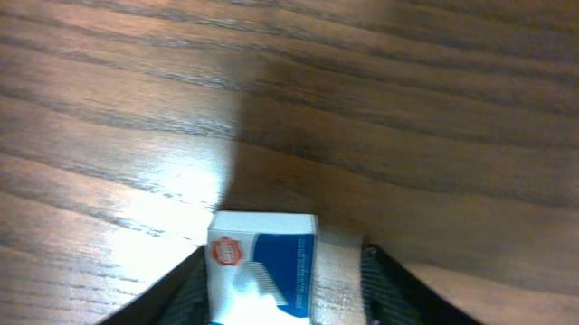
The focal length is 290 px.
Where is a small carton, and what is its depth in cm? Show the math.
Position in the image: (260, 248)
Endpoints: (207, 267), (311, 270)
Span in the image = sqrt((311 - 207)^2 + (270 - 267)^2) = 104 px
Actual span: about 2.9 cm
Distance = focal length * actual span / span in the image = 290 * 2.9 / 104 = 8.1 cm
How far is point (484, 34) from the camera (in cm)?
8.0
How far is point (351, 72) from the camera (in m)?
0.084
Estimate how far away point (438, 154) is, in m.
0.088
